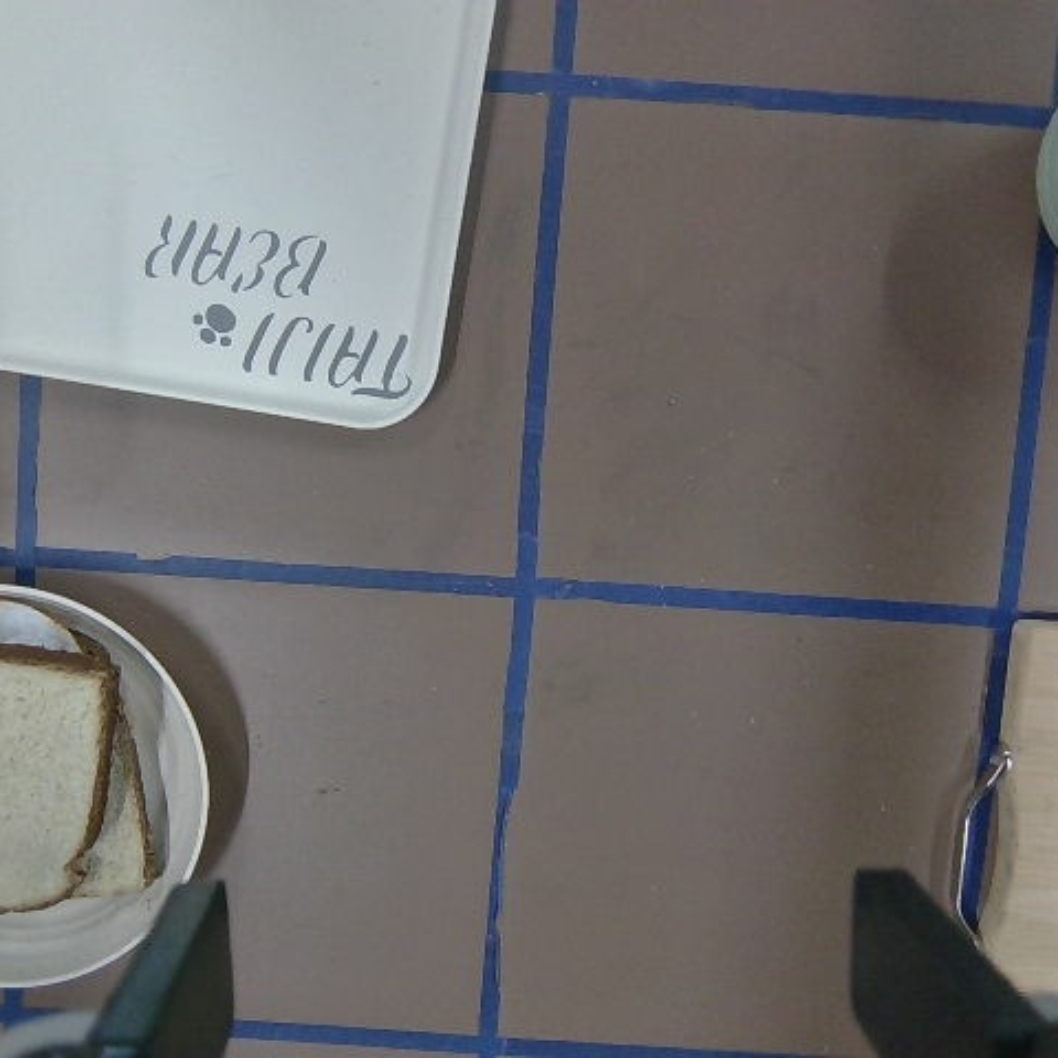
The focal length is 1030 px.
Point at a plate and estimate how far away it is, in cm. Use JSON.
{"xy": [49, 946], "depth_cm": 51.3}
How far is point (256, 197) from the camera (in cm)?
48.3
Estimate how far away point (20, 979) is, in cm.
50.5
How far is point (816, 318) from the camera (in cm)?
49.0
